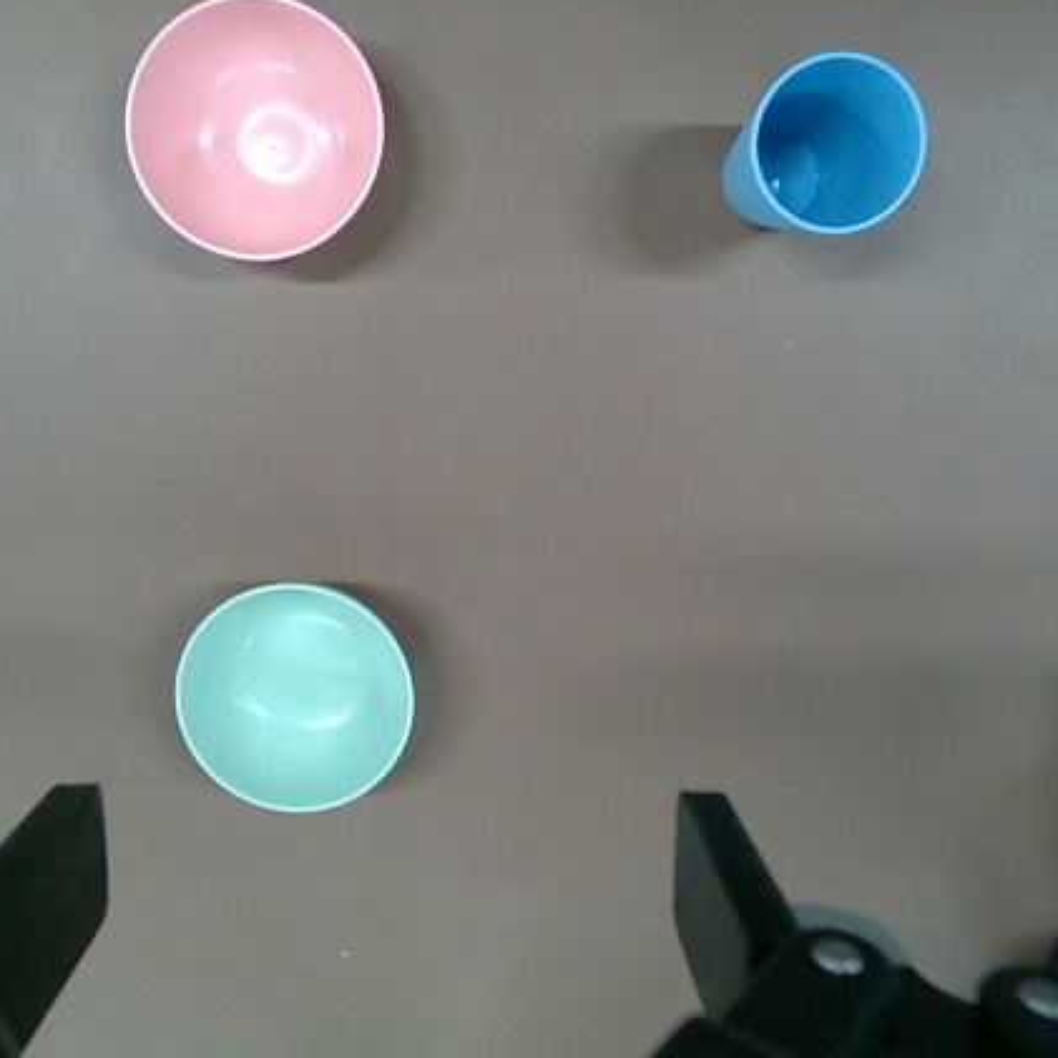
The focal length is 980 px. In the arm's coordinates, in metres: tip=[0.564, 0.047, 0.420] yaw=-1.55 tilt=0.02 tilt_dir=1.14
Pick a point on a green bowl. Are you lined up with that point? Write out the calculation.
Green bowl: pixel (292, 669)
Spot straight below the gripper: (452, 483)
Gap right in the picture ≈ -0.098 m
Gap up in the picture ≈ -0.112 m
Picture right, in the arm's axes = (cos(yaw), sin(yaw)) = (cos(-1.55), sin(-1.55)) = (0.021, -1.000)
Picture up, in the arm's axes = (-sin(yaw), cos(yaw)) = (1.000, 0.021)
Move = gap right * picture right + gap up * picture up = -0.098 * (0.021, -1.000) + (-0.112) * (1.000, 0.021) = (-0.114, 0.096) m
Target = tip + move = (0.564, 0.047) + (-0.114, 0.096) = (0.450, 0.143) m
Length of the move = sqrt((-0.114)^2 + 0.096^2) = 0.149 m
Lined up (within 0.02 m)? 0.149 >= 0.02, so no
